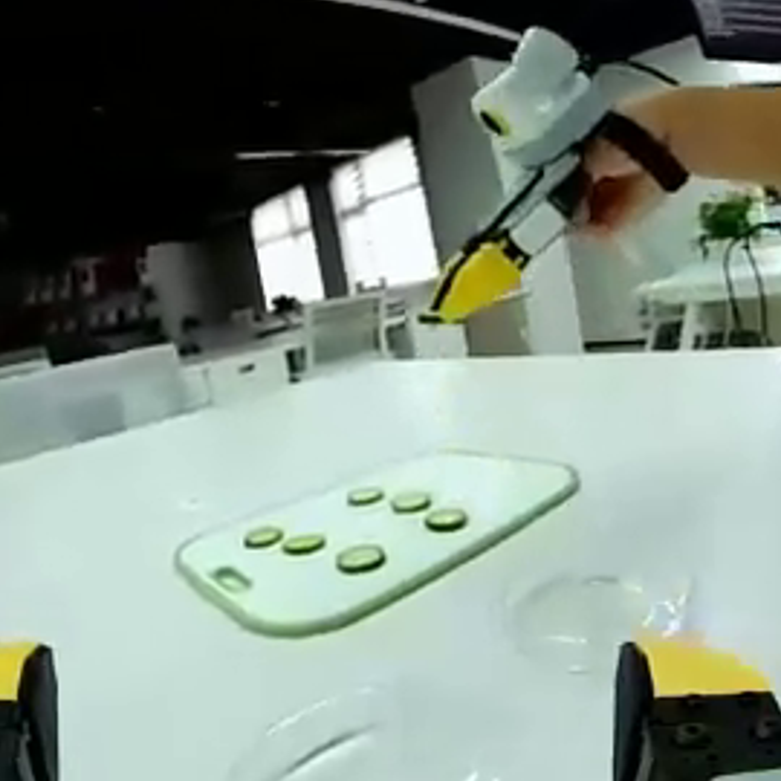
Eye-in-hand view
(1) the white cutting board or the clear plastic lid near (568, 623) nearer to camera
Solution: clear plastic lid
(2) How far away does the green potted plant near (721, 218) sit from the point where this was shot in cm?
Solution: 244.1
